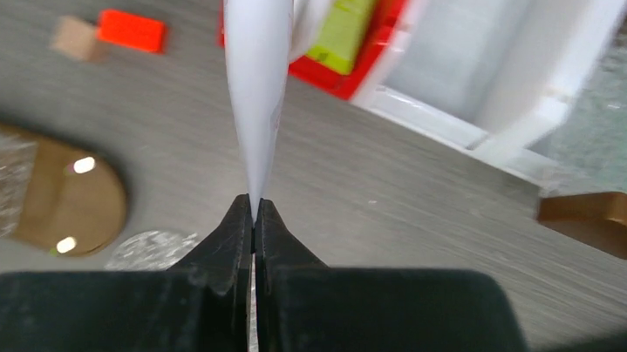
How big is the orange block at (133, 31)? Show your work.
Real size ≈ 5.6 cm
Edge pixels: (100, 23), (164, 39)
Size in pixels = sqrt((164 - 100)^2 + (39 - 23)^2) = 66 px
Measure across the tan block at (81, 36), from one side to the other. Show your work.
Real size ≈ 3.2 cm
Edge pixels: (73, 58), (87, 23)
Size in pixels = sqrt((87 - 73)^2 + (58 - 23)^2) = 38 px
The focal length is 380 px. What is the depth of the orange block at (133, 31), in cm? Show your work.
Distance = focal length * real size / size in pixels = 380 * 5.6 / 66 = 32.2 cm
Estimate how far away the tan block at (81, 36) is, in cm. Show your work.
Distance = focal length * real size / size in pixels = 380 * 3.2 / 38 = 32.0 cm
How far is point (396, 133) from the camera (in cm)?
34.3
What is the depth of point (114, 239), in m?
0.347
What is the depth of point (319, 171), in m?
0.350
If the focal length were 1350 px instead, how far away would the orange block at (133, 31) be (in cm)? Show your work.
Distance = focal length * real size / size in pixels = 1350 * 5.6 / 66 = 114.5 cm
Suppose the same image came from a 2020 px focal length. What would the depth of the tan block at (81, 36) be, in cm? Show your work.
Distance = focal length * real size / size in pixels = 2020 * 3.2 / 38 = 170.1 cm
